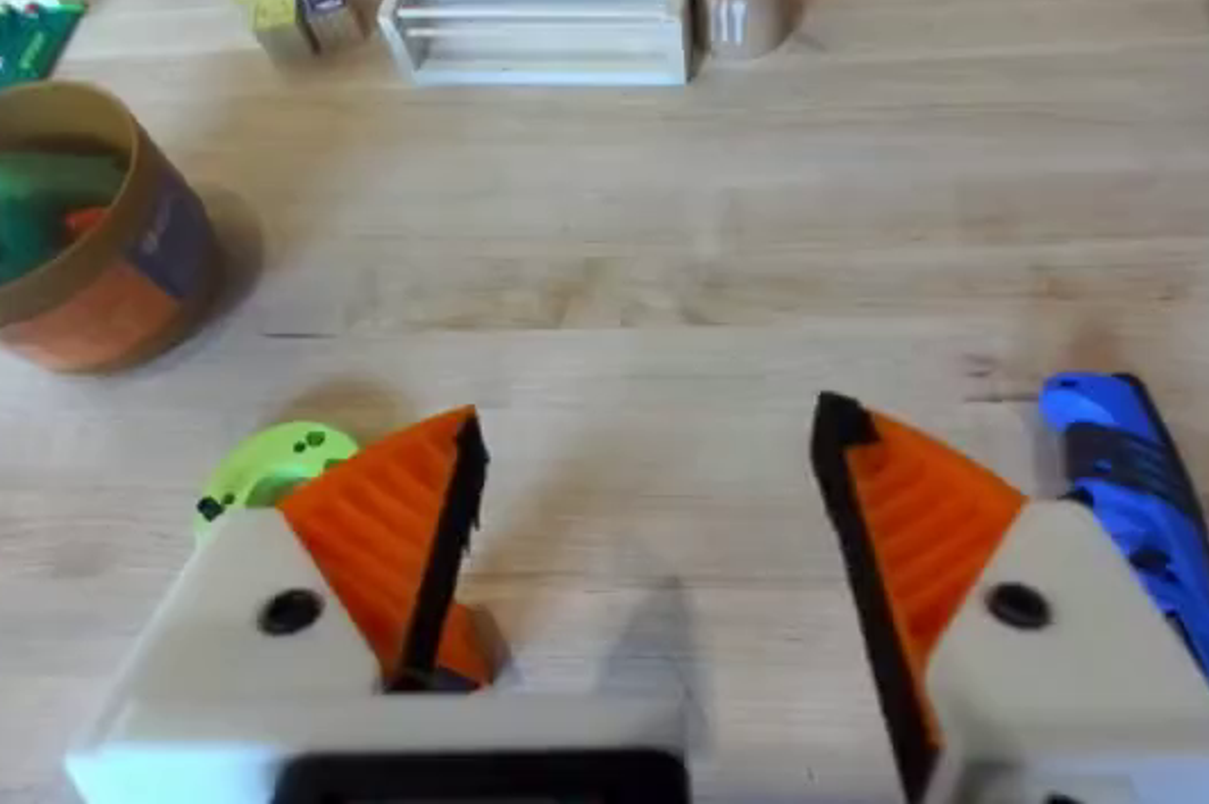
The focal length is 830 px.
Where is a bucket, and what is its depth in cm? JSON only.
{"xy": [107, 303], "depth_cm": 41.9}
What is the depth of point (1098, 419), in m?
0.371
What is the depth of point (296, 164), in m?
0.535
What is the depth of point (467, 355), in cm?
45.6
